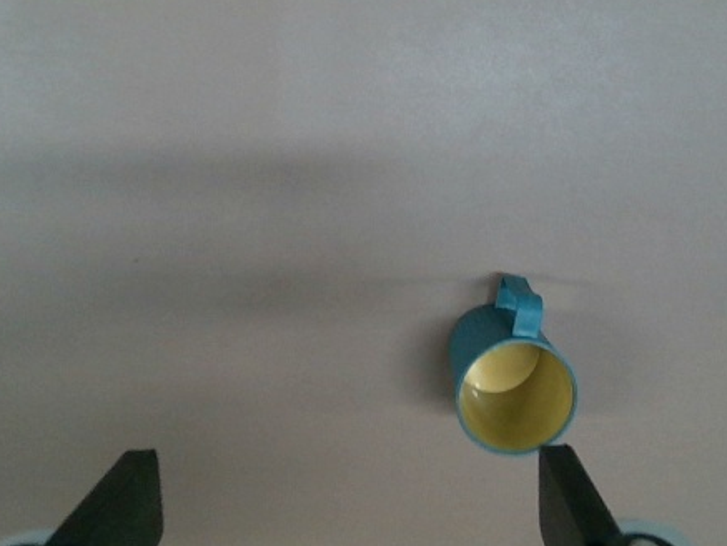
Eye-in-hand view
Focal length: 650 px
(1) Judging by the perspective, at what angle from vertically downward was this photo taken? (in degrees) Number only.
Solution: 15
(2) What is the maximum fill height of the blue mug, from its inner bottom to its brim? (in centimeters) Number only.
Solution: 8.2
